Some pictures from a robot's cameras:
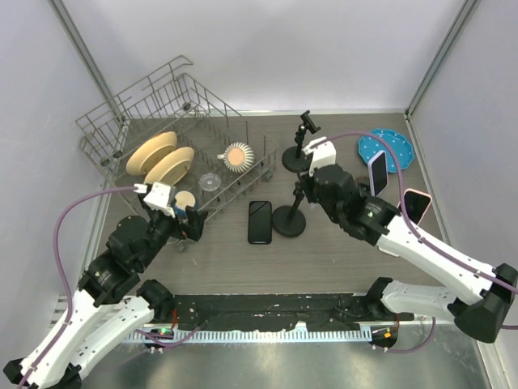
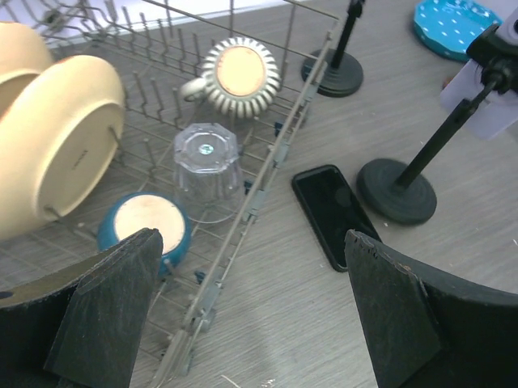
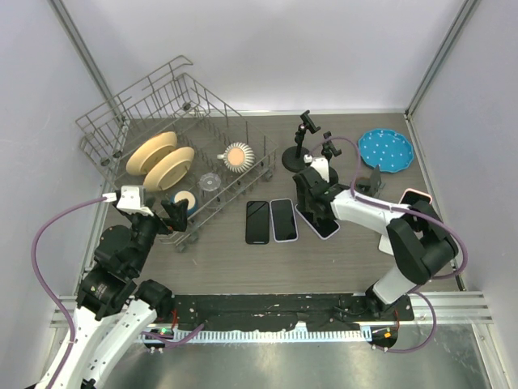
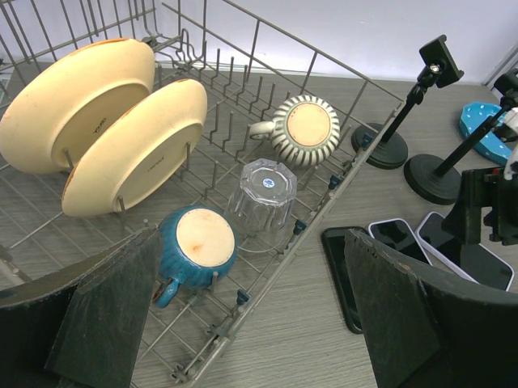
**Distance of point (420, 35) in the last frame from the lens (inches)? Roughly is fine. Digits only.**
29

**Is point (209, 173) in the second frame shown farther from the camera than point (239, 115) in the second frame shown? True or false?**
False

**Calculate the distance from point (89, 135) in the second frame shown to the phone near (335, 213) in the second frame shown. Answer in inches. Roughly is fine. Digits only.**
12

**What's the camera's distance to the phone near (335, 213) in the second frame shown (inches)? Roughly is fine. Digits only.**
17

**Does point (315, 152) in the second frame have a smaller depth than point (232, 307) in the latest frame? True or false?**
False

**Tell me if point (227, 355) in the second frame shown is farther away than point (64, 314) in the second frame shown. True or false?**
True

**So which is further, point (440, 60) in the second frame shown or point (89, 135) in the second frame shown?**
point (440, 60) in the second frame shown

